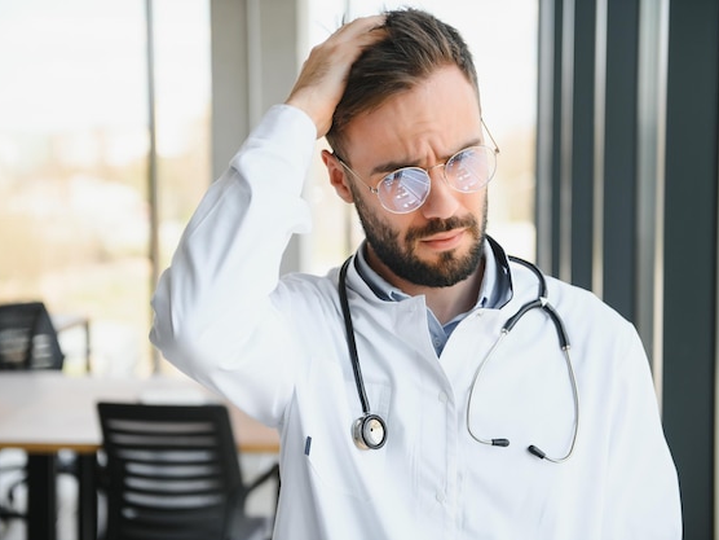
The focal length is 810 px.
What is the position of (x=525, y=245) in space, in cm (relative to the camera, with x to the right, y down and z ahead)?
(112, -16, 543)

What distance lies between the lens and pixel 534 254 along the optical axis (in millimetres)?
4379

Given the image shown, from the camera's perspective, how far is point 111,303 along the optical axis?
6233mm

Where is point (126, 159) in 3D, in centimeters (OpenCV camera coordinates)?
(-178, -84, 611)

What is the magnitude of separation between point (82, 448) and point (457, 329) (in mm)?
1891

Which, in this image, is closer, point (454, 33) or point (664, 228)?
point (454, 33)

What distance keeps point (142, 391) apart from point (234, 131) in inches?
114

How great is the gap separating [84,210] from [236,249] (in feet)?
17.6

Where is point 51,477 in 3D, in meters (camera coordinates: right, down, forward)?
(-1.17, 0.78, 3.03)

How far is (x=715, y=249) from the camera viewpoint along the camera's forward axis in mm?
1876

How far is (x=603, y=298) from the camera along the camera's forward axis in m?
2.61

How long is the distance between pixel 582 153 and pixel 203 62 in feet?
11.6

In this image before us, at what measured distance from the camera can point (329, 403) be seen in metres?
1.23

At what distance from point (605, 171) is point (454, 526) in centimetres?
170

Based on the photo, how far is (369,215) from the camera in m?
1.31

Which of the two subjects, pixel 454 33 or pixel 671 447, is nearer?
pixel 454 33

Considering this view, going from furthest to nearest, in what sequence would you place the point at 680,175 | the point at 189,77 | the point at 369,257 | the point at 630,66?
1. the point at 189,77
2. the point at 630,66
3. the point at 680,175
4. the point at 369,257

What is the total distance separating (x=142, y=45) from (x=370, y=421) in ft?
17.6

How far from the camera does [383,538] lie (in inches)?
45.6

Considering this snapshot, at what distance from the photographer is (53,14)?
590 centimetres

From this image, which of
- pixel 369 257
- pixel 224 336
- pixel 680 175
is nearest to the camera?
pixel 224 336

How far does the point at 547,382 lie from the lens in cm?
124

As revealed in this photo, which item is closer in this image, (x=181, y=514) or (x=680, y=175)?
(x=680, y=175)
